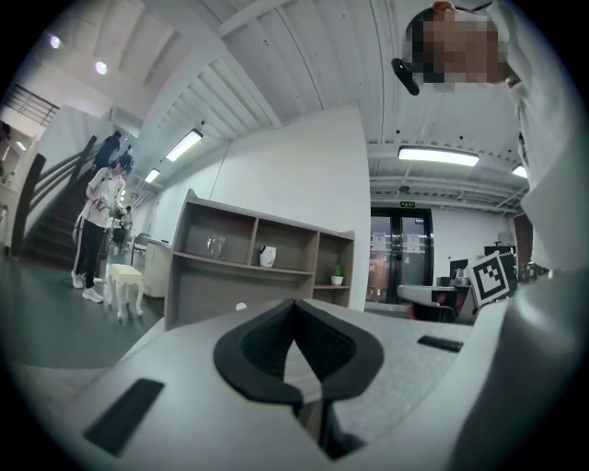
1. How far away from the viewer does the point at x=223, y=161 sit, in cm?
193.2 centimeters
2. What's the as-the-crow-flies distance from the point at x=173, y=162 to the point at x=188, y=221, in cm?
352.7 centimeters
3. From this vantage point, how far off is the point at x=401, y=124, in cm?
126.9 centimeters
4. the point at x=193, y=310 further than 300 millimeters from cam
yes
